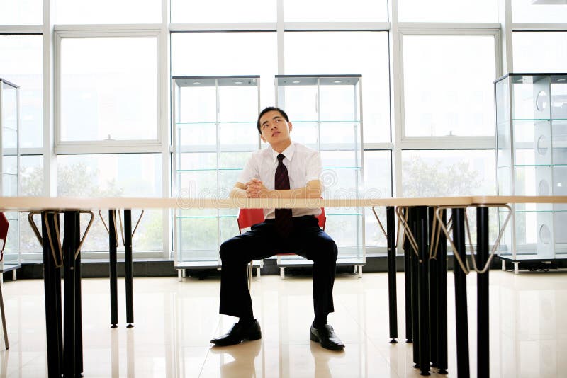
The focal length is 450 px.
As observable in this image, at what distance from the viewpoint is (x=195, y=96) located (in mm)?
4758

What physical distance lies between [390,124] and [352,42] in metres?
1.11

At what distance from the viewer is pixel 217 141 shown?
4.67m

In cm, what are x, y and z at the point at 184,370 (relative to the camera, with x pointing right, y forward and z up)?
(-45, 206, -83)

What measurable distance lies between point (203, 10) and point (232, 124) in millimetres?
1636

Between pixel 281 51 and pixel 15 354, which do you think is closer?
pixel 15 354

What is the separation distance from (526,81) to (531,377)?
3948mm

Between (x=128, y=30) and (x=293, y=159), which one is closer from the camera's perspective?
(x=293, y=159)

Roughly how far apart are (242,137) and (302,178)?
1.99 metres

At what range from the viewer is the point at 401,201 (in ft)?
6.00

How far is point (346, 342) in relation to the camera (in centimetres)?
245

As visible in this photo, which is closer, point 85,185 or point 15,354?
point 15,354

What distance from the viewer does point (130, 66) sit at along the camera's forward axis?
5.34m

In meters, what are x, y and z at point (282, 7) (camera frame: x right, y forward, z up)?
(-0.01, 5.27, 2.12)

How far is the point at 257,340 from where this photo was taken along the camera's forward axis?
99.8 inches

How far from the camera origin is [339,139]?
477cm

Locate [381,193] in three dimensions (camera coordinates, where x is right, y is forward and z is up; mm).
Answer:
(1194, 5488, -56)

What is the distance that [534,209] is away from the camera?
4.96 metres

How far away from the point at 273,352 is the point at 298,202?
96 cm

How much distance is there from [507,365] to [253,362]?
1176 millimetres

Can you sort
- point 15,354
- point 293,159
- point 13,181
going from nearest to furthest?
point 15,354 → point 293,159 → point 13,181

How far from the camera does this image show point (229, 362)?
2.16 m

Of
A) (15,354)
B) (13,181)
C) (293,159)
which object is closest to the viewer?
(15,354)
